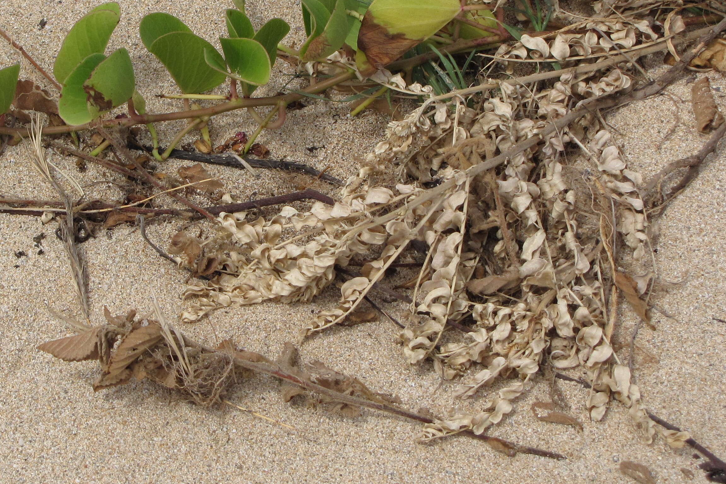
the dry grass blade at column 67, row 208 camera depth - 63.5 cm.
point-to-point distance pixel column 547, row 215–pixel column 584, row 265 - 4.4 cm.
pixel column 547, row 215 camera range - 61.1 cm.
the brown withered leaf at column 76, row 345 z distance from camera - 56.2 cm.
pixel column 584, row 265 depth (from camera) - 58.0 cm.
pixel column 297, row 260 camera range - 60.3 cm.
